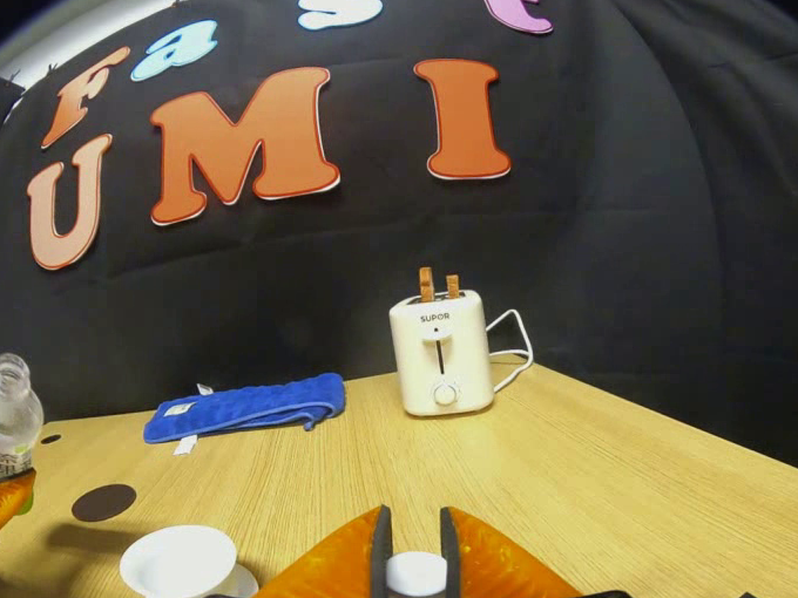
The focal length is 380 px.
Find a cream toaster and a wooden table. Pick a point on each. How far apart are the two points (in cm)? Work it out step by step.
Cream toaster: pixel (440, 354), depth ≈ 47.9 cm
Wooden table: pixel (595, 488), depth ≈ 26.5 cm
Difference across the image ≈ 16.7 cm
Depth difference = 47.9 - 26.5 = 21.4 cm
Distance = √(difference across the image² + depth difference²) = √(16.7² + 21.4²) = 27.1 cm
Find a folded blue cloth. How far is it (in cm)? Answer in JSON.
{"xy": [237, 407], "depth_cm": 55.9}
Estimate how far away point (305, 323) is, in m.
0.69
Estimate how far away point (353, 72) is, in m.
0.57
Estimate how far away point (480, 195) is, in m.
0.68
